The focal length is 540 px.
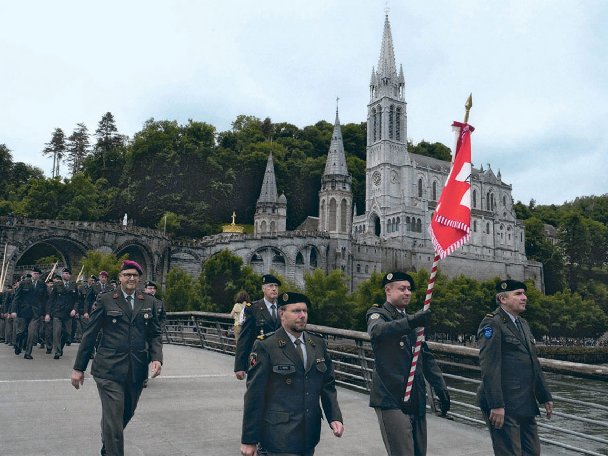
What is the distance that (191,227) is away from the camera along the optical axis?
6797 centimetres

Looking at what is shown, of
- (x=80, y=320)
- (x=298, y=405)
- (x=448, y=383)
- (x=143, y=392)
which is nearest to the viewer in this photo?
(x=298, y=405)

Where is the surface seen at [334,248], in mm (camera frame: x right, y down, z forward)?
(3576, 2420, 64023)

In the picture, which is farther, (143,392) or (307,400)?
(143,392)

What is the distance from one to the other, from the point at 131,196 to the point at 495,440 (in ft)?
218

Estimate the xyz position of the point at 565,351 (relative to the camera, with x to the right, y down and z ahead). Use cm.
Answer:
(2770, 1310, 5739)

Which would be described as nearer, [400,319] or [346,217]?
[400,319]

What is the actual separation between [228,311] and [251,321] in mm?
35822

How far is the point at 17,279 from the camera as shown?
1935 inches

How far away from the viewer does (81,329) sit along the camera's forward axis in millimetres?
17139

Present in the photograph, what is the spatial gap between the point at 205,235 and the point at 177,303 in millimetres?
24228

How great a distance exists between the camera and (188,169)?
71202mm

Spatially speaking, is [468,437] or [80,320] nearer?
[468,437]

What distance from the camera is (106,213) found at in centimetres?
6788

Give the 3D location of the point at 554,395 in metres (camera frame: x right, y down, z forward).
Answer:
(2.80, 1.87, 6.04)

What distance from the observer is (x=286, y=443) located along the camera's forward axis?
405 centimetres

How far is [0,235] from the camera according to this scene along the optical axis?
44306 mm

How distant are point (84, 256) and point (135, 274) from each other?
46482 mm

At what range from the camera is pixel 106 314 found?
18.9 feet

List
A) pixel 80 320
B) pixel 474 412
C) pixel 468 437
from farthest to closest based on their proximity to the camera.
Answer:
pixel 474 412, pixel 80 320, pixel 468 437

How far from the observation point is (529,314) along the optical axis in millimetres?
63709

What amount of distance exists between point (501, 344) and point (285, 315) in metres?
2.26

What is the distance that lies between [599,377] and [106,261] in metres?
43.3
